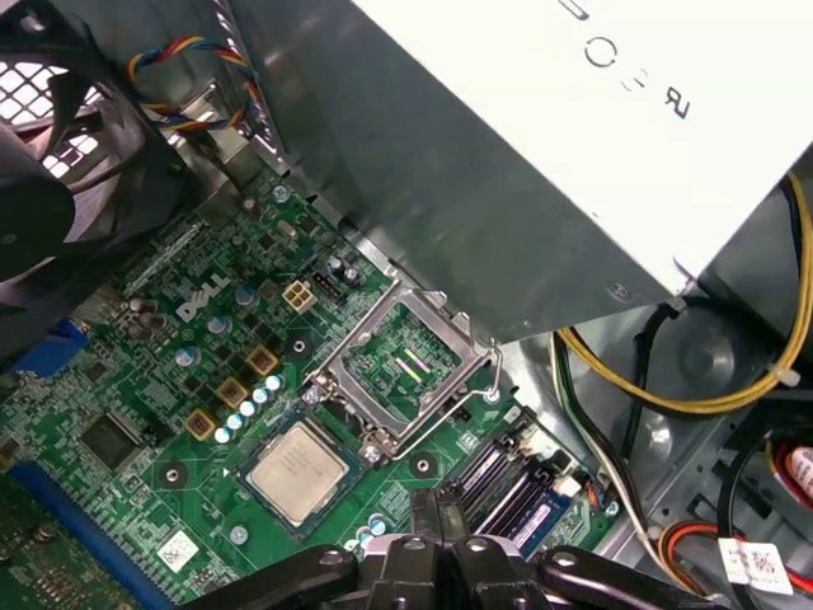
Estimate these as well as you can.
Judging by the image, how wide do you think the chip at (106, 437) is? Measure in centimeters. A rough figure will do. Don't use digits.
Answer:
Two centimetres
Camera distance of the green motherboard at (233, 310)? Measure in centimeters. A rough figure will do. Don't use digits.
Answer:
Twenty-two centimetres
How far off is the chip at (106, 437) from the green motherboard at (233, 310)? Measure in centimeters. A rough figure will do. Don't use digits.
Answer:
Seven centimetres
